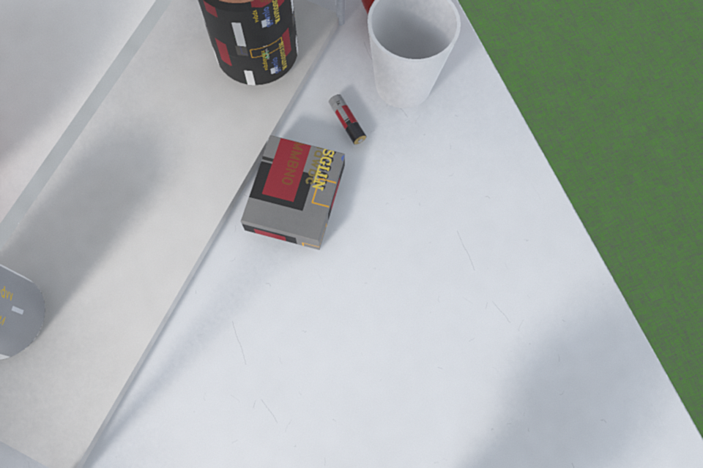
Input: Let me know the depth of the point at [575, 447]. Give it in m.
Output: I'd estimate 0.528 meters.
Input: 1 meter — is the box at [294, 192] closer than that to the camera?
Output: yes
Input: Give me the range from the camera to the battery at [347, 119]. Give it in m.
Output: Maybe 0.602 meters.
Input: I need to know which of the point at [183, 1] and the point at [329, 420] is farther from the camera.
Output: It would be the point at [183, 1].
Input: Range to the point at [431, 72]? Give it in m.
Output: About 0.555 meters.
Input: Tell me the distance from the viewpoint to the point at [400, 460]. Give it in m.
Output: The depth is 0.522 meters.
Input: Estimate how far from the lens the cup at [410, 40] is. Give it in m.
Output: Its depth is about 0.609 meters.
